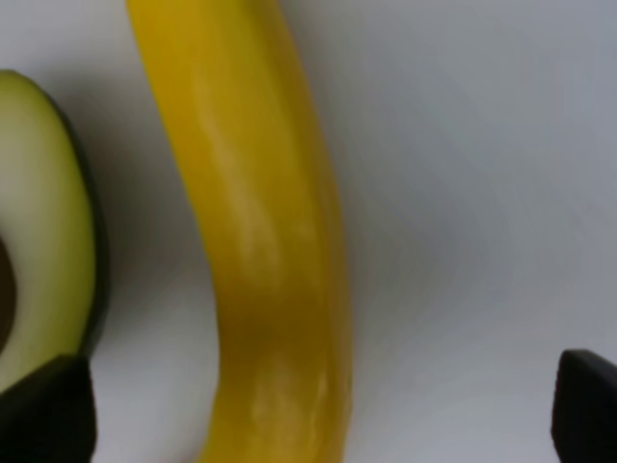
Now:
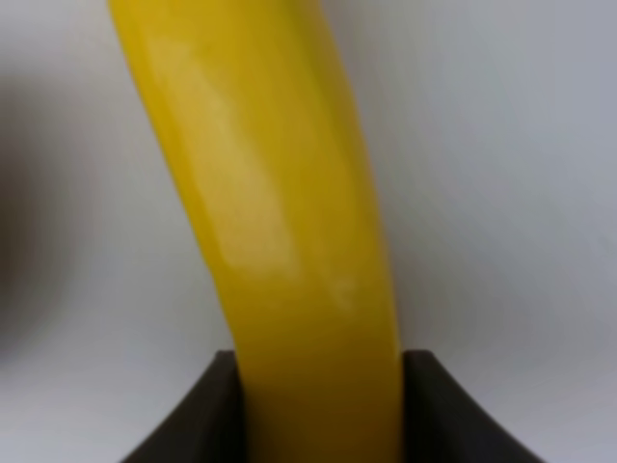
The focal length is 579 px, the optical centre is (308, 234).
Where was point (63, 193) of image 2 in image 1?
[114, 173]
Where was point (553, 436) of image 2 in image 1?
[519, 359]
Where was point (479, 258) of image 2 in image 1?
[448, 213]
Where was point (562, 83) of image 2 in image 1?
[506, 67]
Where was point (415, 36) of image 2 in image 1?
[386, 36]
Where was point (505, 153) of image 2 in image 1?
[464, 126]
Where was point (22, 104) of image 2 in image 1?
[81, 104]
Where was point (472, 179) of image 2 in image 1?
[439, 148]
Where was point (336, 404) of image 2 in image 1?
[331, 310]
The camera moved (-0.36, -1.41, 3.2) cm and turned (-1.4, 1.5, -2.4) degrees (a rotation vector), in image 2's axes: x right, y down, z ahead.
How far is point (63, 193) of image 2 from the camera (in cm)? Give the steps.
In image 1: (114, 173)
Lens distortion: small
Corrected for the turn = (114, 173) rotated by (1.4, -1.5, 2.4) degrees = (99, 150)
Disparity in y = 150 − 193 = -43 px
Pixels from centre = 150 − 234 = -84 px
Depth = (focal length × move down − pixels from centre × move ahead) ÷ disparity = (579 × (-1.41) − (-84) × 3.2) ÷ (-43) = (-816.39 − (-268.8)) ÷ (-43) = -547.59 ÷ (-43) = 12.7 cm
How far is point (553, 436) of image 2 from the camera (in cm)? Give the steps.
In image 1: (519, 359)
Lens distortion: small
Corrected for the turn = (519, 359) rotated by (1.4, -1.5, 2.4) degrees = (496, 351)
Disparity in y = 351 − 436 = -85 px
Pixels from centre = 351 − 234 = 117 px
Depth = (focal length × move down − pixels from centre × move ahead) ÷ disparity = (579 × (-1.41) − 117 × 3.2) ÷ (-85) = (-816.39 − 374.4) ÷ (-85) = -1190.79 ÷ (-85) = 14.0 cm
